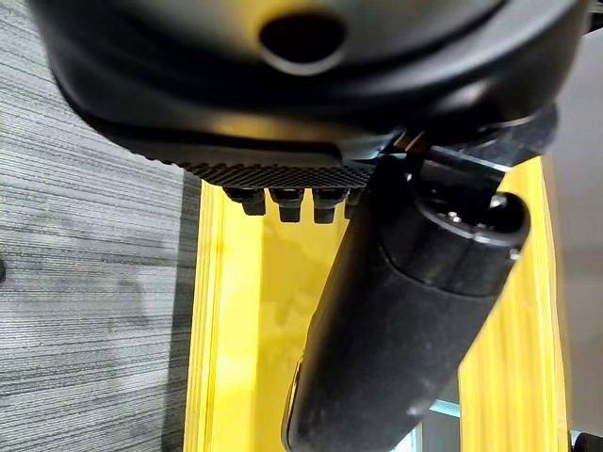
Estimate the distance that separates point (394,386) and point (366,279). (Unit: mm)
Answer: ~28 mm
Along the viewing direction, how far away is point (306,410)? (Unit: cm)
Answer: ~7.6 cm
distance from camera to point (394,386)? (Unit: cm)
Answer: ~6.7 cm
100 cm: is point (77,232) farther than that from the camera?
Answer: no
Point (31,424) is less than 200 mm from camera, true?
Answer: no
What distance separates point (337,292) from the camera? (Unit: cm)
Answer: ~6.6 cm
